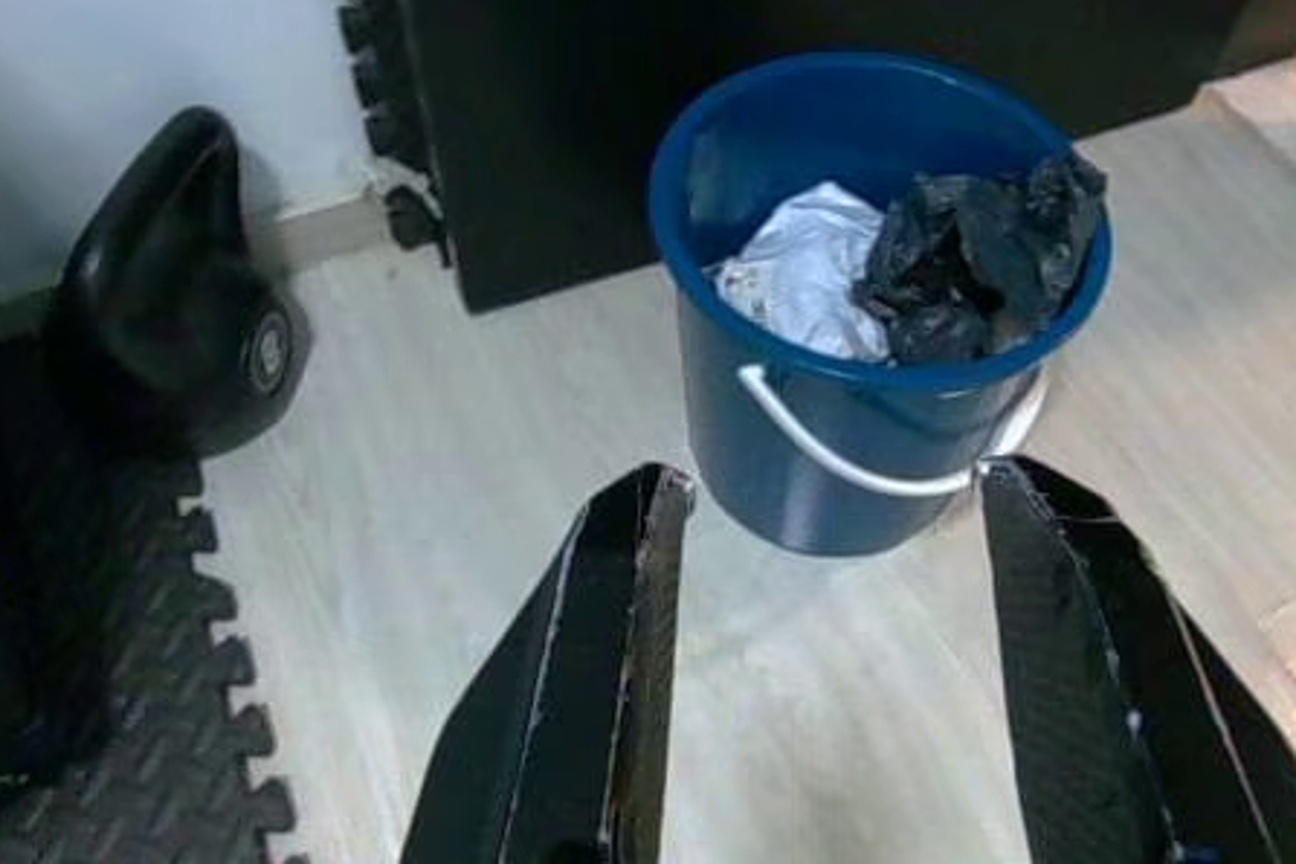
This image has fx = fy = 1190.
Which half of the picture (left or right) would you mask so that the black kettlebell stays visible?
right
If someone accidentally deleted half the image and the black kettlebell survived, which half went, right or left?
right
